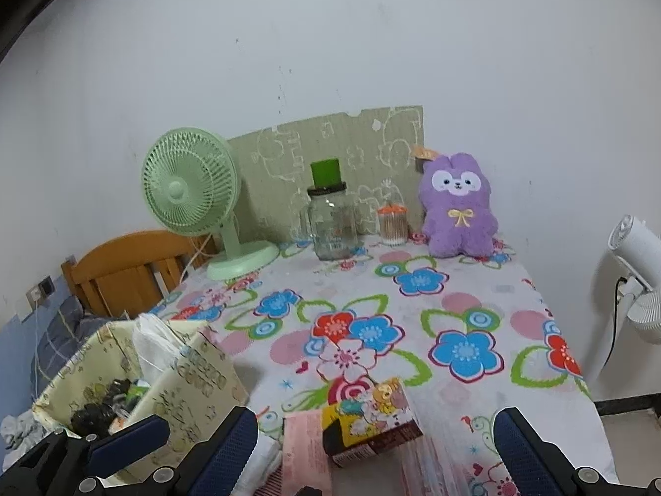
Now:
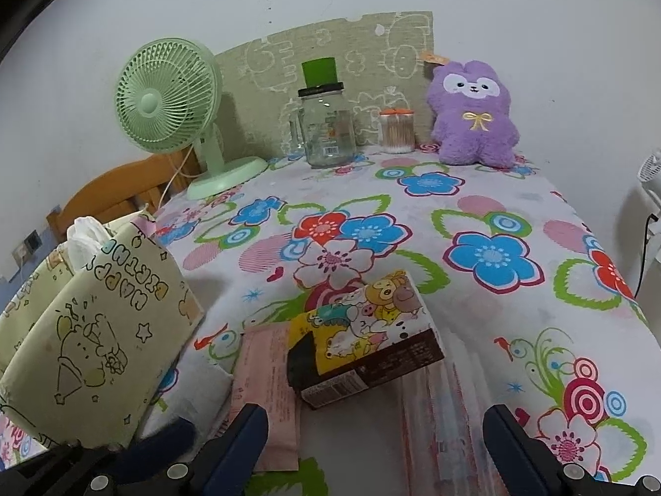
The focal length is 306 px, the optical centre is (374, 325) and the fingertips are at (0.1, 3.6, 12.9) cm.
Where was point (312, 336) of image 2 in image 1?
[339, 422]
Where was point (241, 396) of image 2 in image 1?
[290, 459]
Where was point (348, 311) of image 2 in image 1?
[362, 406]
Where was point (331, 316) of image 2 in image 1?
[351, 409]
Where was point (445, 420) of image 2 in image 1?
[428, 472]
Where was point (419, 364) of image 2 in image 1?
[408, 439]
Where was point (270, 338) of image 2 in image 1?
[306, 420]
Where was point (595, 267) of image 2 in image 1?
[548, 351]
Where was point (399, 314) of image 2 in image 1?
[394, 409]
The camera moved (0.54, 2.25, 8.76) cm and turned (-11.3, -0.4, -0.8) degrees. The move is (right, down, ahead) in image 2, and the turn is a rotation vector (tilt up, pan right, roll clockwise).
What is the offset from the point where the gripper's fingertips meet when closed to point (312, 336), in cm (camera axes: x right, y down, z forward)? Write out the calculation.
Match in image 1: (339, 422)
Lens distortion: small
Without the rotation = (339, 422) rotated by (11.3, 0.4, 0.8) degrees = (342, 358)
Shift in x = 342 - 312 = 30 px
Pixels from centre = 342 - 374 = -32 px
Depth = (focal length × move right - pixels from centre × move ahead) / shift = (306 × 0.54 - (-32) × 8.76) / 30 = (165.24 - (-280.32)) / 30 = 445.56 / 30 = 14.9 cm
Right of the camera = (x - centre x) × depth / focal length = (312 - 374) × 14.9 / 306 = -3.0 cm
Down from the camera = (y - centre y) × depth / focal length = (336 - 325) × 14.9 / 306 = 0.5 cm
From the fingertips = (right, down, depth) - fingertips = (-3.0, 0.5, 14.9) - (0.1, 3.6, 12.9) = (-3.1, -3.1, 2.0) cm
Between the fingers? no
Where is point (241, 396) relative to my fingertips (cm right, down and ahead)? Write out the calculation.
Match in image 1: (290, 459)
Lens distortion: significant, but it mostly cancels in the depth
Without the rotation = (290, 459) rotated by (11.3, 0.4, 0.8) degrees = (296, 391)
Shift in x = 296 - 241 = 55 px
Pixels from centre = 296 - 374 = -78 px
Depth = (focal length × move right - pixels from centre × move ahead) / shift = (306 × 0.54 - (-78) × 8.76) / 55 = (165.24 - (-683.28)) / 55 = 848.52 / 55 = 15.4 cm
Right of the camera ≈ -7.4 cm
Down from the camera ≈ 3.9 cm
From the fingertips = (right, down, depth) - fingertips = (-7.4, 3.9, 15.4) - (0.1, 3.6, 12.9) = (-7.5, 0.3, 2.5) cm
Between the fingers? no
